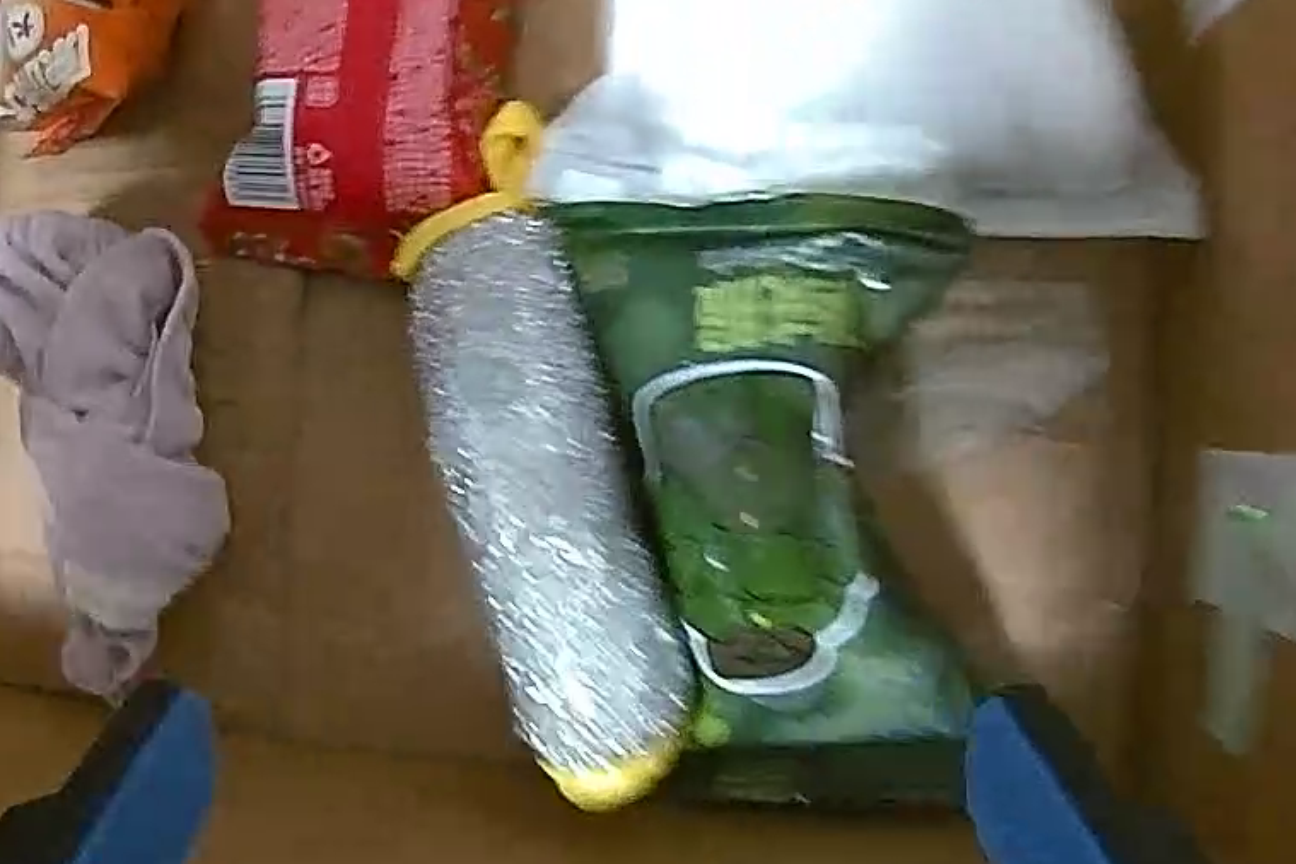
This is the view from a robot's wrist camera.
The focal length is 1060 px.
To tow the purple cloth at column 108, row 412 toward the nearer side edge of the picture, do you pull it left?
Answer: yes
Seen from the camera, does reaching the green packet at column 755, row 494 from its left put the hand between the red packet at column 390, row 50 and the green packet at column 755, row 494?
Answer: yes
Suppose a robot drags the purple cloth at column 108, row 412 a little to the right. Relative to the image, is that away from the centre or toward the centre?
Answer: toward the centre
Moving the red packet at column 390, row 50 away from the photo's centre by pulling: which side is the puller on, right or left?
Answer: left
